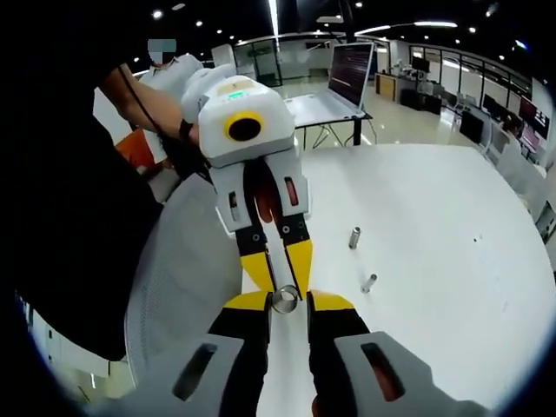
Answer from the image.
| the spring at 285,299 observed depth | 11.9 cm |
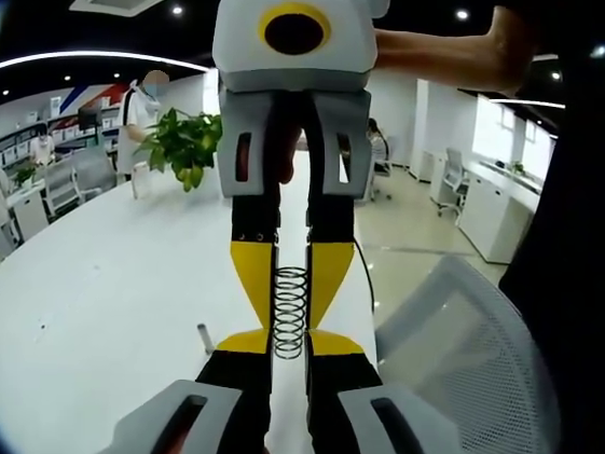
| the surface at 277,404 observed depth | 20.7 cm |
